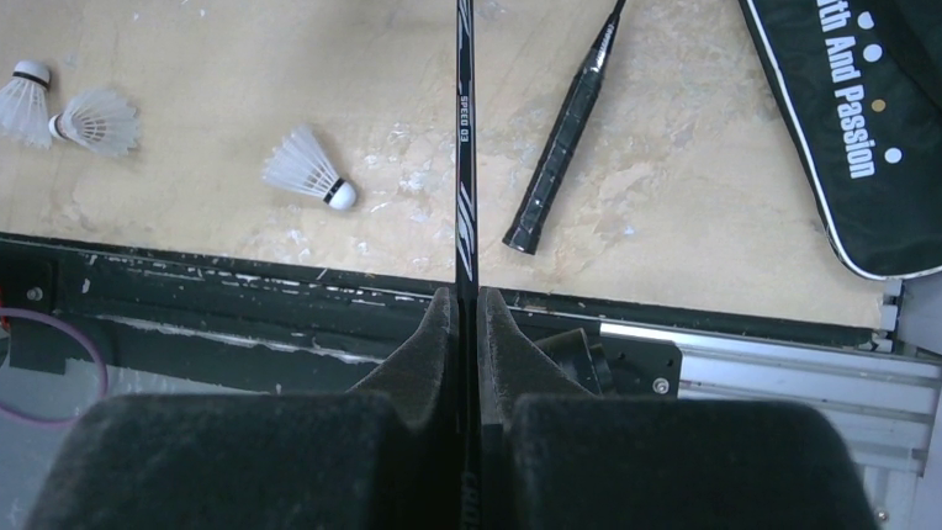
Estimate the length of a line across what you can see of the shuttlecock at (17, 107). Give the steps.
Actual size ~ 7.5 cm
Edge pixels: (8, 134), (33, 62)
Size in pixels = sqrt((33 - 8)**2 + (134 - 62)**2) = 76 px
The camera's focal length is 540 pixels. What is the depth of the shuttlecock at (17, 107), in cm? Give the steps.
Depth = focal length * actual size / size in pixels = 540 * 7.5 / 76 = 53.3 cm
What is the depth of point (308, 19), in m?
0.488
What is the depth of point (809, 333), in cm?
44.4
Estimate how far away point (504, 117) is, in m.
0.467
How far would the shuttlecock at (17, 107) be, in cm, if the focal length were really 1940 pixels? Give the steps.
Depth = focal length * actual size / size in pixels = 1940 * 7.5 / 76 = 191.4 cm
